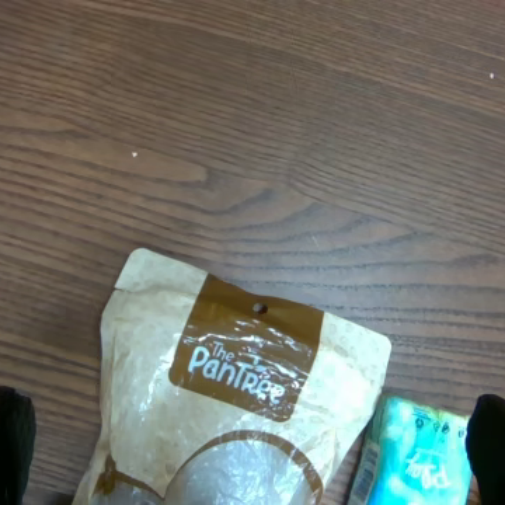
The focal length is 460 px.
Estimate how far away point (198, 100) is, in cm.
27.9
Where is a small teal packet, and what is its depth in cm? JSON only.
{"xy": [415, 472], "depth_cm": 22.9}
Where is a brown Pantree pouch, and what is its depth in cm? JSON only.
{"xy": [243, 373], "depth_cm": 23.0}
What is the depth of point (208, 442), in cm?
22.2
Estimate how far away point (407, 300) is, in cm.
27.2
